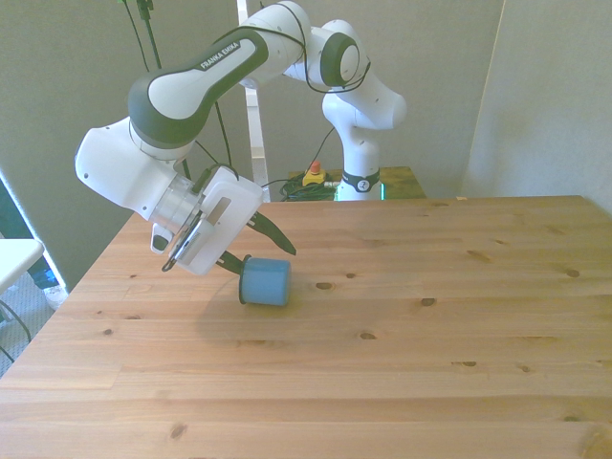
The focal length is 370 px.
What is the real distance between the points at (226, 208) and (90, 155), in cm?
19.2
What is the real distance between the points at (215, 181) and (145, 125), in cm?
11.5
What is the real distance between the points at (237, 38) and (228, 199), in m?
0.249
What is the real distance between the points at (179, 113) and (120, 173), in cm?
12.3
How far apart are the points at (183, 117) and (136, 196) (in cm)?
13.6
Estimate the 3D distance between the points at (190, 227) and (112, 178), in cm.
12.5
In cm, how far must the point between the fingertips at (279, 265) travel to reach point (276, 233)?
7.0
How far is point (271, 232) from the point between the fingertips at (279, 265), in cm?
7.9
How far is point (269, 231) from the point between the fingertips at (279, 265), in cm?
8.1
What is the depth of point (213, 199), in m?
0.548
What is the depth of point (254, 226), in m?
0.582
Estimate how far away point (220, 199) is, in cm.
55.1
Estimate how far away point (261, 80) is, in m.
0.674
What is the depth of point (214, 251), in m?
0.607
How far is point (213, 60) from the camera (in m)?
0.530
